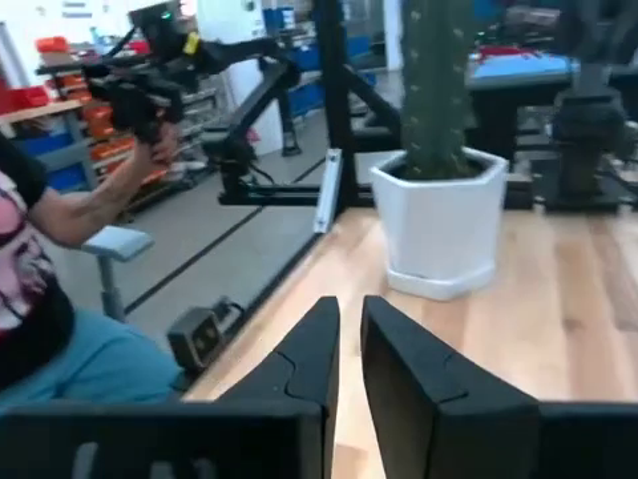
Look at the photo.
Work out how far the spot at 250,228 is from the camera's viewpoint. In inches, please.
129.2 in from the camera.

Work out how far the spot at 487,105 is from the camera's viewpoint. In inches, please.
39.5 in from the camera.

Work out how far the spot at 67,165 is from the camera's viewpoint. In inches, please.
125.7 in from the camera.

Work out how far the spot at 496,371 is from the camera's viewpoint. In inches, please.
14.9 in from the camera.

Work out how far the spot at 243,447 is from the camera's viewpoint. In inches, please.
1.3 in from the camera.

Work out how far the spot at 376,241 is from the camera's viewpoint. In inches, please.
25.6 in from the camera.

